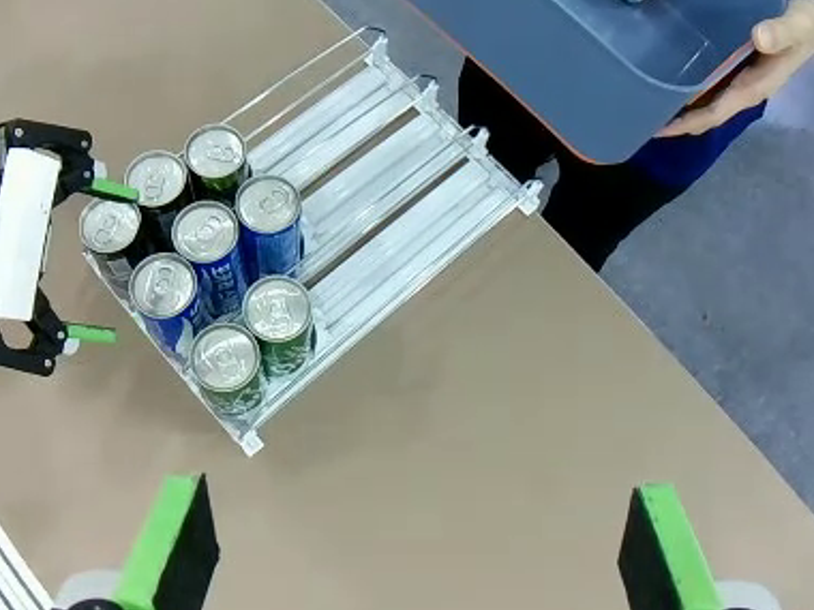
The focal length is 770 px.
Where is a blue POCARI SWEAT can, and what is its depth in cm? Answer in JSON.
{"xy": [166, 302], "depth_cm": 55.2}
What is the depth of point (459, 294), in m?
0.73
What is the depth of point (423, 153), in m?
0.78
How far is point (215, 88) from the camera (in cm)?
78.0
